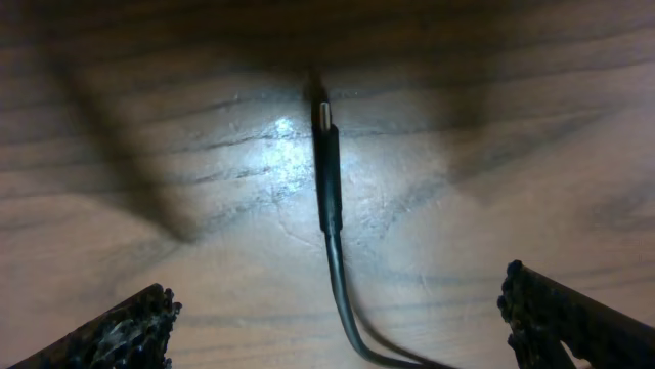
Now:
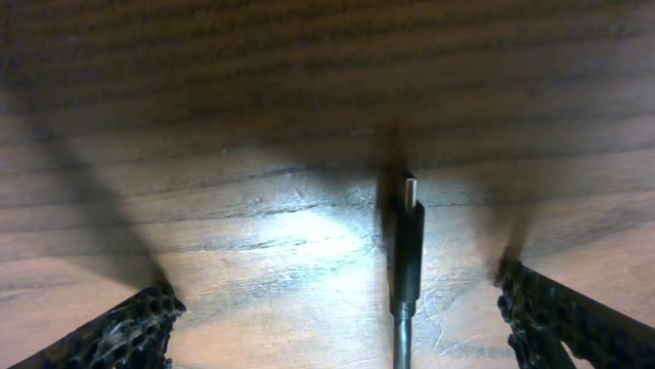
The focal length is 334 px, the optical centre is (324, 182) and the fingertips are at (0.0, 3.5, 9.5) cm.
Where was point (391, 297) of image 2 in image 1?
[320, 218]
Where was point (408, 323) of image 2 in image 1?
[336, 238]
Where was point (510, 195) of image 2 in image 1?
[418, 123]
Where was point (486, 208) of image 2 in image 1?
[401, 137]
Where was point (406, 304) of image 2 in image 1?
[331, 219]
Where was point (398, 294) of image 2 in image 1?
[323, 212]
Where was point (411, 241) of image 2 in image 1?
[328, 160]
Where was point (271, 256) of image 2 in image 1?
[217, 190]
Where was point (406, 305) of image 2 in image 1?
[331, 220]
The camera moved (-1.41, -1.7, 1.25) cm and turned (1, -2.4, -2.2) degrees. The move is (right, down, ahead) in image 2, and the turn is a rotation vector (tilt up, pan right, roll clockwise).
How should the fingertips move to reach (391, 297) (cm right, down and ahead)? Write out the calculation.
Match in image 1: (320, 218)
Lens distortion: small
With the camera's turn undone = (320, 218) rotated by (-1, 2.4, 2.2) degrees = (333, 224)
Disparity in y = 224 - 297 = -73 px
Pixels from centre = 224 - 182 = 42 px
Depth = (focal length * move down - pixels from centre * move ahead) / disparity = (334 * (-1.7) - 42 * 1.25) / (-73) = (-567.8 - 52.5) / (-73) = -620.3 / (-73) = 8.5 cm
Right of the camera = (x - centre x) * depth / focal length = (391 - 324) * 8.5 / 334 = 1.7 cm
Down from the camera = (y - centre y) * depth / focal length = (297 - 182) * 8.5 / 334 = 2.9 cm
From the fingertips = (right, down, depth) - fingertips = (1.7, 2.9, 8.5) - (0.0, 3.5, 9.5) = (1.7, -0.6, -1.0) cm
Between the fingers? yes
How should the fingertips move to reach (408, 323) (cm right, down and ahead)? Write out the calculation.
Match in image 1: (336, 238)
Lens distortion: small
With the camera's turn undone = (336, 238) rotated by (-1, 2.4, 2.2) degrees = (348, 245)
Disparity in y = 245 - 323 = -78 px
Pixels from centre = 245 - 182 = 63 px
Depth = (focal length * move down - pixels from centre * move ahead) / disparity = (334 * (-1.7) - 63 * 1.25) / (-78) = (-567.8 - 78.75) / (-78) = -646.55 / (-78) = 8.3 cm
Right of the camera = (x - centre x) * depth / focal length = (408 - 324) * 8.3 / 334 = 2.1 cm
Down from the camera = (y - centre y) * depth / focal length = (323 - 182) * 8.3 / 334 = 3.5 cm
From the fingertips = (right, down, depth) - fingertips = (2.1, 3.5, 8.3) - (0.0, 3.5, 9.5) = (2.1, 0.0, -1.2) cm
Between the fingers? maybe
